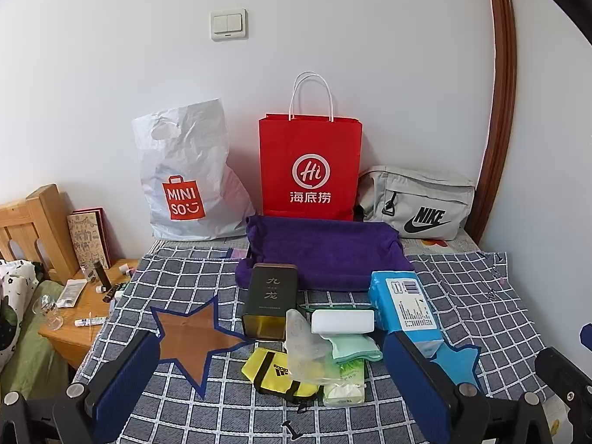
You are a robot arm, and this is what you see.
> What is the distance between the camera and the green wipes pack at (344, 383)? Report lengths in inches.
12.2in
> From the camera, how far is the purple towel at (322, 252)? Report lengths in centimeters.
59.0cm
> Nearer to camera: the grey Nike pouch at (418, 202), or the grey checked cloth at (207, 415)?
The grey checked cloth
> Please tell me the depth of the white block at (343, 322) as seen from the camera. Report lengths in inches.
13.2in
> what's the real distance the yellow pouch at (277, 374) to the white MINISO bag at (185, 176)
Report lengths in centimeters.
40.1cm
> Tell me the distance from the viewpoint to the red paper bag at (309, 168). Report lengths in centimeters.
57.6cm
